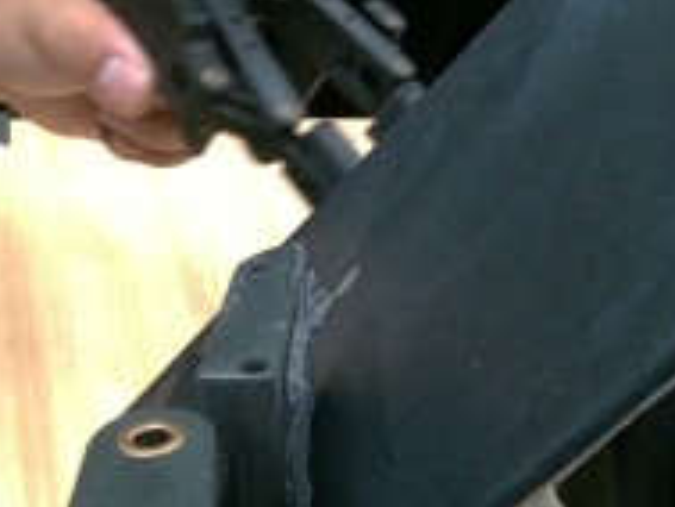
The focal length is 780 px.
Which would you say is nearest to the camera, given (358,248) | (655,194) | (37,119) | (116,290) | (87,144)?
(655,194)

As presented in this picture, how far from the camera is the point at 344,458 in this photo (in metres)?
0.09

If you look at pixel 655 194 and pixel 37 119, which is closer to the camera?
pixel 655 194

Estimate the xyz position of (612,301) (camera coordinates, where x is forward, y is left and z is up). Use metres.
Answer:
(0.067, -0.024, -0.004)

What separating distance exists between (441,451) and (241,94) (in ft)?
0.51

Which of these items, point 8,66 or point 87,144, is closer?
point 8,66

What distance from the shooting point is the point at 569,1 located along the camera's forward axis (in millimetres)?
129

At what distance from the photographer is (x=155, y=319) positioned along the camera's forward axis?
15.96 inches

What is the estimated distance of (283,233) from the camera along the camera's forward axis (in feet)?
1.62

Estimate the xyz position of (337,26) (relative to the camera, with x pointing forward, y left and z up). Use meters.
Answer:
(0.269, 0.000, 0.079)

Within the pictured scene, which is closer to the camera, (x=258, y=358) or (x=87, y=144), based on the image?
(x=258, y=358)

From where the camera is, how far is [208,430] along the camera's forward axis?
73 mm

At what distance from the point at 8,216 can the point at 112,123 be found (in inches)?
7.88

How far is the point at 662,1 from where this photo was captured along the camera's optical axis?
3.58 inches

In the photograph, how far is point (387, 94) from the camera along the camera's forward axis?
28.3cm

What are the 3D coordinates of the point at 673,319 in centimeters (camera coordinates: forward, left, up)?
(6.0, -2.6, -0.5)

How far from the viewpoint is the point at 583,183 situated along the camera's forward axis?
0.269ft

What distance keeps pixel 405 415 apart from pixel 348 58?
21.2 centimetres

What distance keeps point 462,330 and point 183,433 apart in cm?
3.2

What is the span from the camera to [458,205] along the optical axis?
11.1cm

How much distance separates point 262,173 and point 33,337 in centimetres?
21.8

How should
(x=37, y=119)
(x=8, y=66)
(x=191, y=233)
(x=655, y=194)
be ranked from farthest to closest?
(x=191, y=233), (x=37, y=119), (x=8, y=66), (x=655, y=194)

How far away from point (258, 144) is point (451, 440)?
15.3 centimetres
